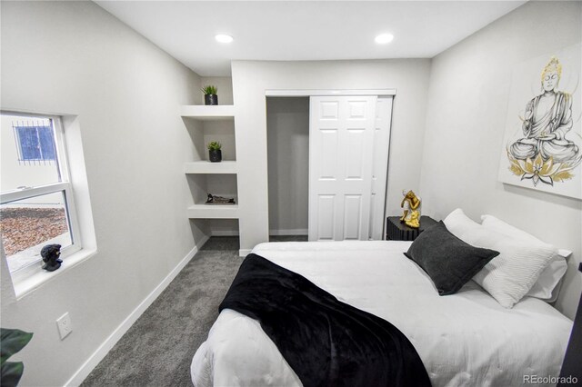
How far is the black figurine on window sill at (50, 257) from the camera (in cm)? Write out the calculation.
Edge pixels: (51, 244), (51, 271)
True span ≈ 16.1 cm
Apparent span = 271 - 244 = 27 px
Focal length ≈ 250 px
Depth = focal length * true span / apparent span = 250 * 16.1 / 27 = 149.1 cm
